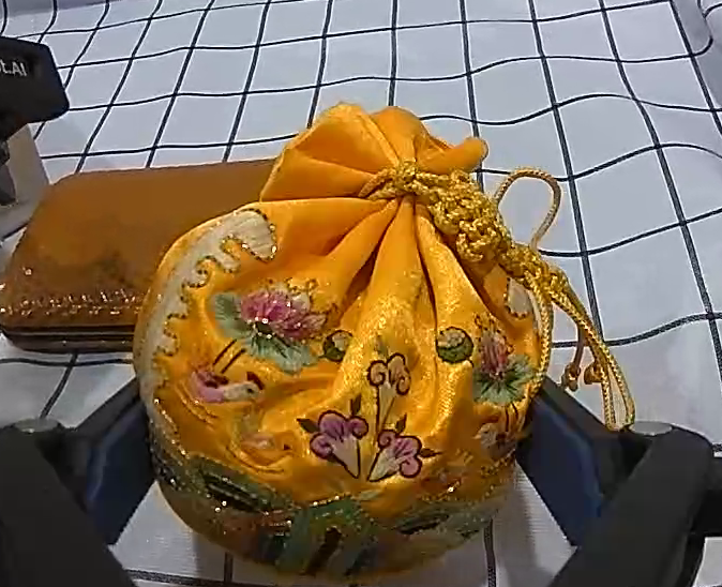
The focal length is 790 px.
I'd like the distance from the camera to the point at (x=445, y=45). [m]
0.368
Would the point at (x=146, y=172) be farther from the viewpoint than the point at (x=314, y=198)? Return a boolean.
true
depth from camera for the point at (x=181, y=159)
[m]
0.333
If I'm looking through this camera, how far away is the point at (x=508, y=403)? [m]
0.118
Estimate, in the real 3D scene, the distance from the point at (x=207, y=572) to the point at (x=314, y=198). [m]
0.112
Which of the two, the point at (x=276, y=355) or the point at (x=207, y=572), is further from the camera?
point at (x=207, y=572)
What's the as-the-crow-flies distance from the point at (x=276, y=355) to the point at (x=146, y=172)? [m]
0.199
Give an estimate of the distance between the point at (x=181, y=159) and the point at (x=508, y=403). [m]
0.247
